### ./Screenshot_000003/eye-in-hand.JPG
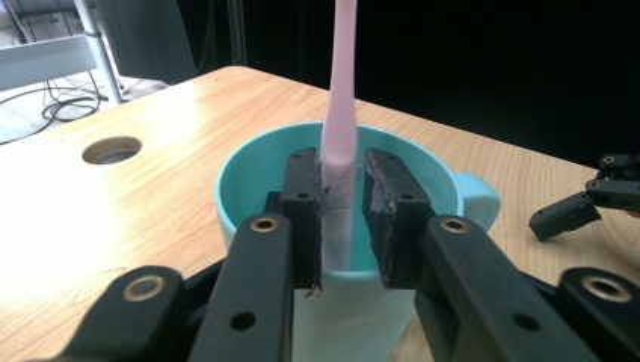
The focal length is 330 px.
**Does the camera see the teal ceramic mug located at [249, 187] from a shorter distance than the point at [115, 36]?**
yes

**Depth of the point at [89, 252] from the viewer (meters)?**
0.209 m

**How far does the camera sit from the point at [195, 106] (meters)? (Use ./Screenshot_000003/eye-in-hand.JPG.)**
0.386 m

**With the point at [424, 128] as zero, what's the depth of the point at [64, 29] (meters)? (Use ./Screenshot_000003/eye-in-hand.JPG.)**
1.751 m

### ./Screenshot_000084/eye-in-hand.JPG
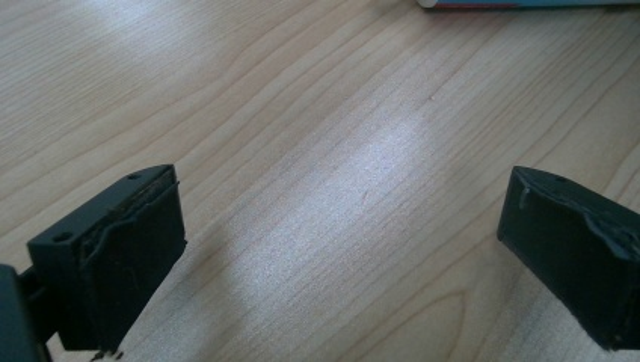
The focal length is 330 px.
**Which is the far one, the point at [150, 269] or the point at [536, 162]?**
the point at [536, 162]

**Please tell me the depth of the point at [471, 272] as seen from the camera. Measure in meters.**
0.101 m

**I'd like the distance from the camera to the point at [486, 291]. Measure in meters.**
0.098 m

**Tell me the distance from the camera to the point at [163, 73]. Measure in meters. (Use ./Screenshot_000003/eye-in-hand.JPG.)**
1.618 m

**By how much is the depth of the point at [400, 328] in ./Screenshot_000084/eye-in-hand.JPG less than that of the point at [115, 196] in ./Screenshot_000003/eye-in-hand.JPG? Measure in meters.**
0.158 m

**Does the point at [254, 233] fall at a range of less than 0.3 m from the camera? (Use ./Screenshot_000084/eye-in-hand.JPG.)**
yes

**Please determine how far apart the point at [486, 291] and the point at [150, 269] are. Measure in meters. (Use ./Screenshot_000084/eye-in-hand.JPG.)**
0.093 m

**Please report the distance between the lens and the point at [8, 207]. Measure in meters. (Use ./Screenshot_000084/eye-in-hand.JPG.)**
0.116 m

